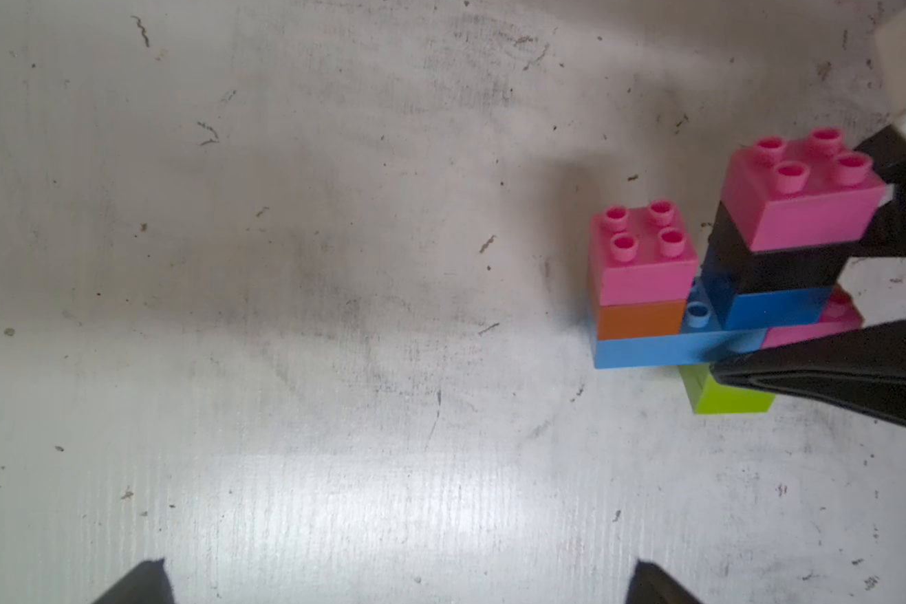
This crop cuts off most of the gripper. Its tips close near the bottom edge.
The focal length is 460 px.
Operator: Lateral offset, tool tip to the pink end brick at (802, 190) (cm)?
Robot: 14.1 centimetres to the right
Operator: Relative to the claw's center line in the wrist camera, how far up or down is the pink end brick at (802, 190) (cm)?
Robot: 5.5 centimetres up
Operator: For the next grasp on the lime green block at (715, 400), shift left or shift right?
Robot: right
Operator: How far forward must the end effector still travel before its fingertips draw even with the lime green block at (715, 400) (cm)?
Robot: ~12.4 centimetres
Operator: Is the pink end brick at (802, 190) still farther away than 5.2 centimetres along the line the tool tip is pointing? Return a boolean.
Robot: true
